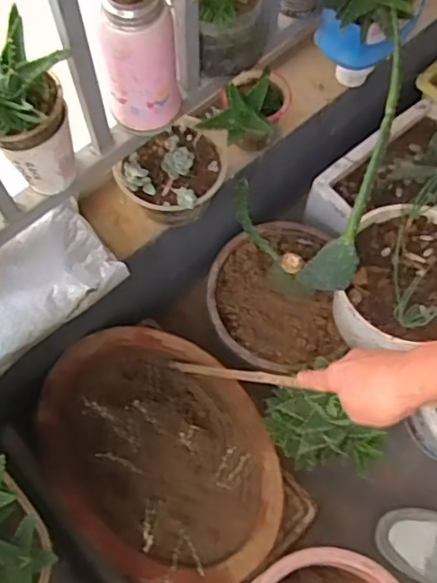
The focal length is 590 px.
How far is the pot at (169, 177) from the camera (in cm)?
77.4
